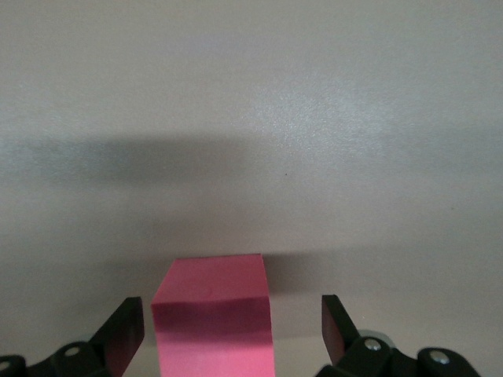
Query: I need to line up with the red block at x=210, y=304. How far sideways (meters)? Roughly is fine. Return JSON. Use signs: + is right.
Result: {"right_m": -0.01}
